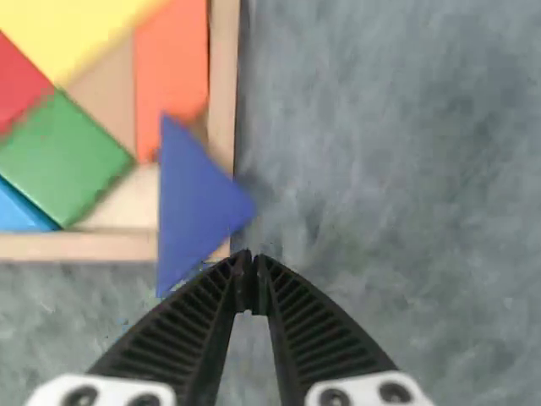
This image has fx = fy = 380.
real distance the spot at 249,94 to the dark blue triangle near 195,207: 2.0 inches
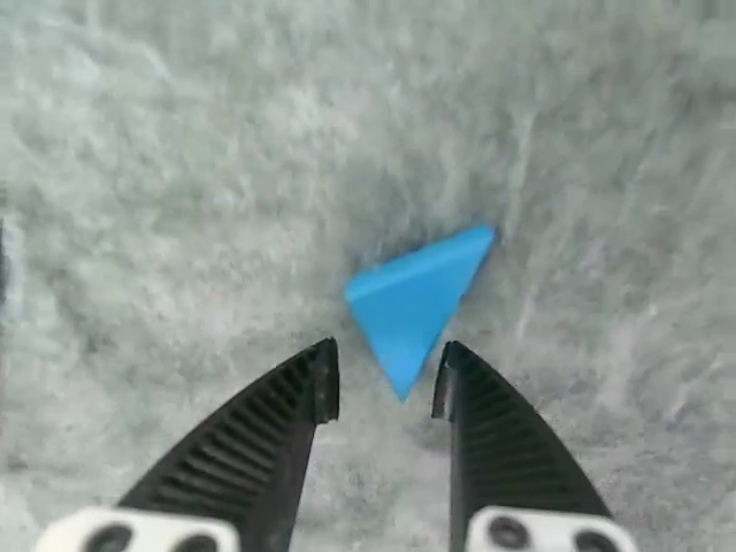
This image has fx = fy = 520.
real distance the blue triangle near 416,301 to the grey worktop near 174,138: 2.5 inches
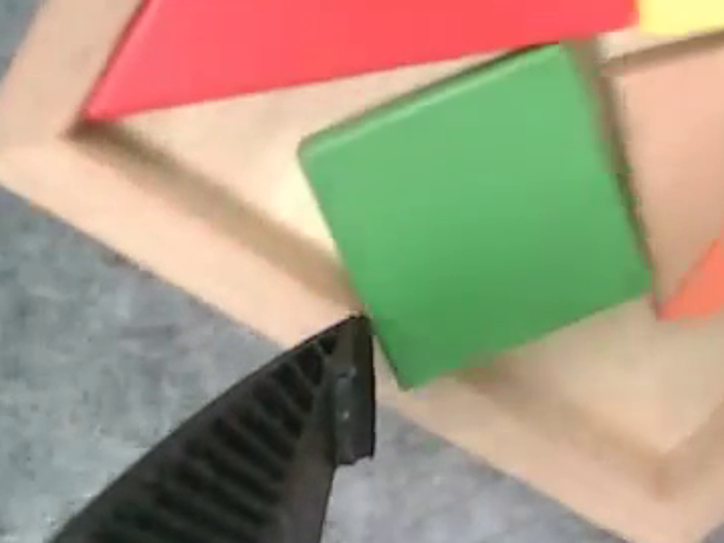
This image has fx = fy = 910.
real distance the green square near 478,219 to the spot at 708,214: 1.2 inches
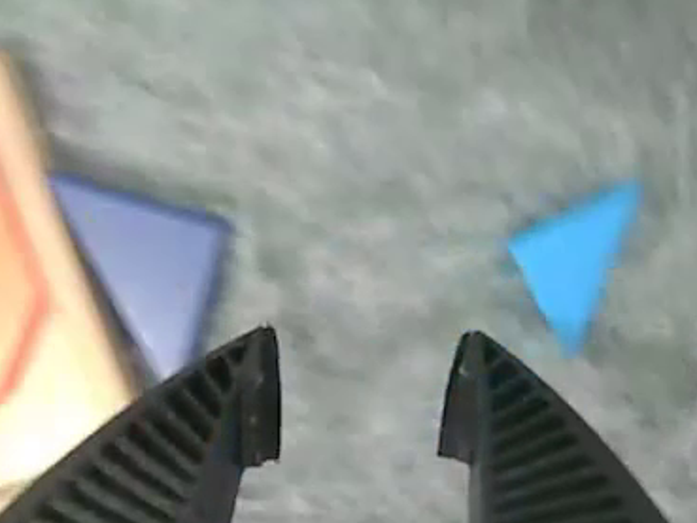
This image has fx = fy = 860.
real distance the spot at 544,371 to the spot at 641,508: 5.2 inches
